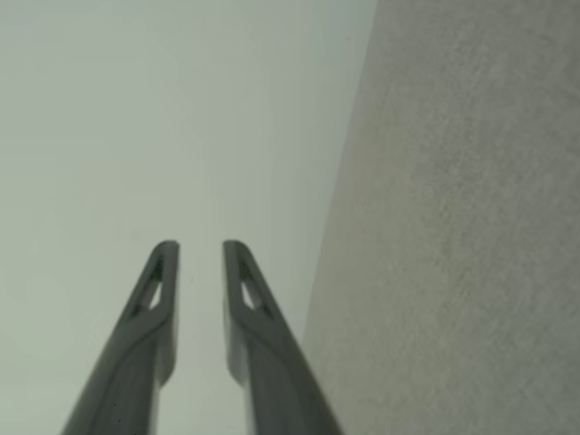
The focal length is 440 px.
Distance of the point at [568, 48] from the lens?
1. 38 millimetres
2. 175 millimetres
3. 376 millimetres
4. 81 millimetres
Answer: 2.
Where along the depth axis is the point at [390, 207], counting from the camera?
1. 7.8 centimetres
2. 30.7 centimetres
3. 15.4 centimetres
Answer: 2.
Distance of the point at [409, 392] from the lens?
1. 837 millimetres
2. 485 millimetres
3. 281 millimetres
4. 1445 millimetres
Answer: 3.
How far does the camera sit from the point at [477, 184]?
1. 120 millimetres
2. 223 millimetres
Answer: 2.
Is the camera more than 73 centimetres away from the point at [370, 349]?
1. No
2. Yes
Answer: 1.
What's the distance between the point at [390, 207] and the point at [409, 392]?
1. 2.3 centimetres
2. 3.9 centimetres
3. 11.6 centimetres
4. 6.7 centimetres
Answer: 3.
